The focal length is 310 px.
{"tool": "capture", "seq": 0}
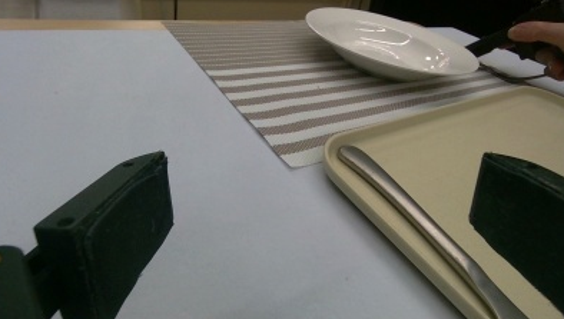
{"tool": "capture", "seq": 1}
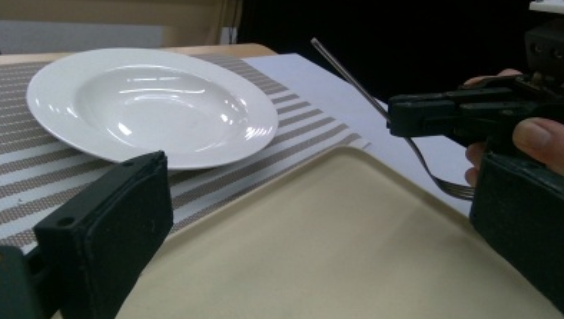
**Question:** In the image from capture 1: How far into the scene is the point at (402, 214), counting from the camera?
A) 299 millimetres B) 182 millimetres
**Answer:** A)

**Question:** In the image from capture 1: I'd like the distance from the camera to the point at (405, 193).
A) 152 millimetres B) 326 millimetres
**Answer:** B)

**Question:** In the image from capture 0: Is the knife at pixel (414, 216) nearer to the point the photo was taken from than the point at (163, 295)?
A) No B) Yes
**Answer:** A)

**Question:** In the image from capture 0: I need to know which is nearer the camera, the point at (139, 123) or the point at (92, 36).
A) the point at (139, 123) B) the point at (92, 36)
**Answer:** A)

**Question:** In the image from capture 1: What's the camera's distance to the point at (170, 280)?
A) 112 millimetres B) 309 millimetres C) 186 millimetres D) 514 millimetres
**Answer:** C)

